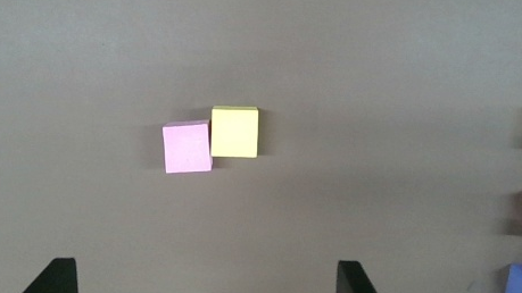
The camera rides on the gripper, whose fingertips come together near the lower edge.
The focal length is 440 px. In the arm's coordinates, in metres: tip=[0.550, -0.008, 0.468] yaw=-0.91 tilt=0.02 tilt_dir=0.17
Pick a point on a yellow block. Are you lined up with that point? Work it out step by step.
Yellow block: at (234, 125)
Spot straight below the gripper: (224, 143)
Offset right in the picture ≈ 0.014 m
Offset up in the picture ≈ 0.025 m
Picture right, in the arm's axes = (cos(yaw), sin(yaw)) = (cos(-0.91), sin(-0.91)) = (0.614, -0.790)
Picture up, in the arm's axes = (-sin(yaw), cos(yaw)) = (0.790, 0.614)
Move = offset right · picture right + offset up · picture up = 0.014 · (0.614, -0.790) + 0.025 · (0.790, 0.614) = (0.028, 0.004) m
Target = tip + move = (0.550, -0.008) + (0.028, 0.004) = (0.578, -0.004) m
Length of the move = √(0.028² + 0.004²) = 0.028 m
Lined up (within 0.02 m)? 0.028 ≥ 0.02, so no
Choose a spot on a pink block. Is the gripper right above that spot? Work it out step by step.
Pink block: at (187, 140)
Spot straight below the gripper: (224, 143)
Offset right in the picture ≈ -0.049 m
Offset up in the picture ≈ 0.005 m
Picture right, in the arm's axes = (cos(yaw), sin(yaw)) = (cos(-0.91), sin(-0.91)) = (0.614, -0.790)
Picture up, in the arm's axes = (-sin(yaw), cos(yaw)) = (0.790, 0.614)
Move = offset right · picture right + offset up · picture up = -0.049 · (0.614, -0.790) + 0.005 · (0.790, 0.614) = (-0.026, 0.042) m
Target = tip + move = (0.550, -0.008) + (-0.026, 0.042) = (0.524, 0.034) m
Length of the move = √((-0.026)² + 0.042²) = 0.049 m
Lined up (within 0.02 m)? 0.049 ≥ 0.02, so no
